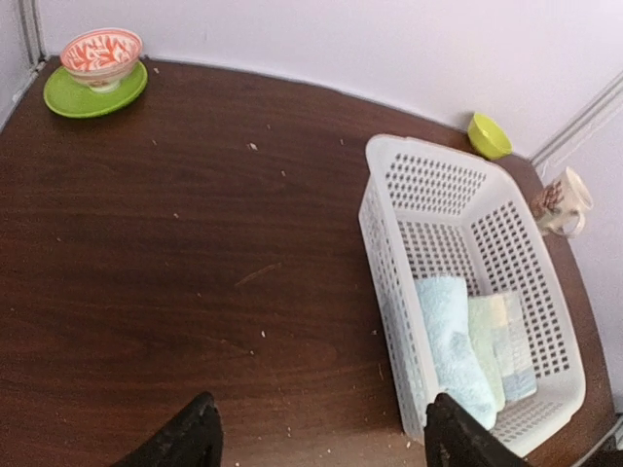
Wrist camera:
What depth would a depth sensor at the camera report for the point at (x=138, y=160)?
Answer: About 0.334 m
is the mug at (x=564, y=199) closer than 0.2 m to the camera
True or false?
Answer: False
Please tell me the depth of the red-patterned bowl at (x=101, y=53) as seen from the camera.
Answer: About 0.342 m
